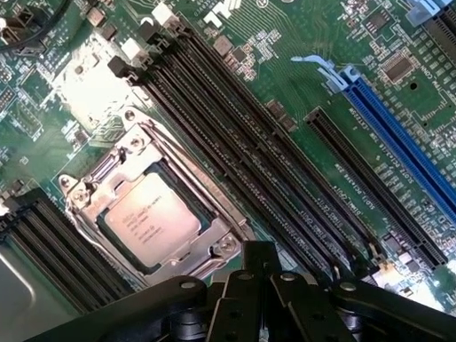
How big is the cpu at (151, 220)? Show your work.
Real span ≈ 3.8 cm
Edge pixels: (128, 194), (176, 248)
Span in the image = sqrt((176 - 128)^2 + (248 - 194)^2) = 72 px
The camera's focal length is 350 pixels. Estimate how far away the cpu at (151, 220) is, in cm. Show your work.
Depth = focal length * real span / span in the image = 350 * 3.8 / 72 = 18.5 cm
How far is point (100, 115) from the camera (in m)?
0.180
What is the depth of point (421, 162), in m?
0.145
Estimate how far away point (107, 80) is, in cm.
17.4
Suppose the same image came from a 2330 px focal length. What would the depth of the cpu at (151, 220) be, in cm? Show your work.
Depth = focal length * real span / span in the image = 2330 * 3.8 / 72 = 123.0 cm
